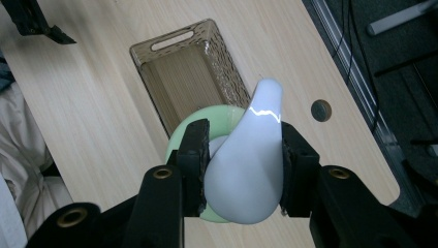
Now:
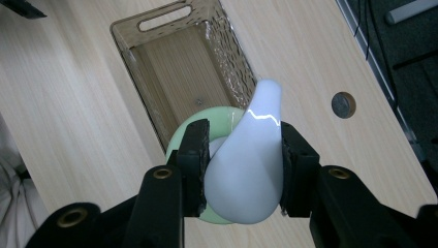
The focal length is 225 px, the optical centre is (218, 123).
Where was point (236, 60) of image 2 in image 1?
[230, 74]
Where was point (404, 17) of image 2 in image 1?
[383, 29]
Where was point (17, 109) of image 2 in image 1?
[47, 115]
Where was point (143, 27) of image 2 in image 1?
[154, 47]
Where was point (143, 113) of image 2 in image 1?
[153, 118]
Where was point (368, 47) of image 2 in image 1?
[351, 56]
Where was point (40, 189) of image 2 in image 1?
[67, 183]
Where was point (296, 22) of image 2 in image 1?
[281, 41]
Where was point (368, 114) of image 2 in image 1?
[341, 118]
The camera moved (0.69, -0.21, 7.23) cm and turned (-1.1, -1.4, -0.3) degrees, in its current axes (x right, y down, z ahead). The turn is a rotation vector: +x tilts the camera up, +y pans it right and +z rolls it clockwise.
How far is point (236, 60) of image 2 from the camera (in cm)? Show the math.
Same point in image 1: (230, 74)
Lens distortion: small
Corrected for the turn = (230, 74) rotated by (1.1, 1.4, 0.3) degrees = (236, 69)
Parallax in y = 69 − 60 = 9 px, too small to triangulate
Estimated depth ≈ 34.6 cm
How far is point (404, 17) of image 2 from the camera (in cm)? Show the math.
Same point in image 1: (383, 29)
Lens distortion: small
Corrected for the turn = (383, 29) rotated by (1.1, 1.4, 0.3) degrees = (394, 23)
Parallax in x = 394 − 404 = -10 px
Pixels from centre = 394 − 218 = 176 px
Depth = (focal length × move right − pixels from centre × move ahead) ÷ parallax = (225 × 0.69 − 176 × 7.23) ÷ (-10) = (155.25 − 1272.48) ÷ (-10) = -1117.23 ÷ (-10) = 111.7 cm
